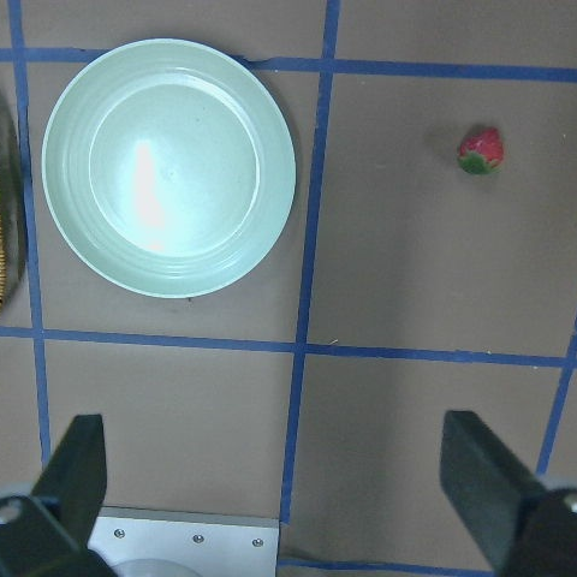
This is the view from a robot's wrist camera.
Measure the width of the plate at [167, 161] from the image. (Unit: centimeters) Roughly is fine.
20 cm
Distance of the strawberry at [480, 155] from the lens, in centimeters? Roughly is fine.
42 cm
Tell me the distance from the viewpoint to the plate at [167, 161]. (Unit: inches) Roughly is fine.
18 in
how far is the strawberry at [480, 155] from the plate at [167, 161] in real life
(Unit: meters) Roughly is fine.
0.24 m
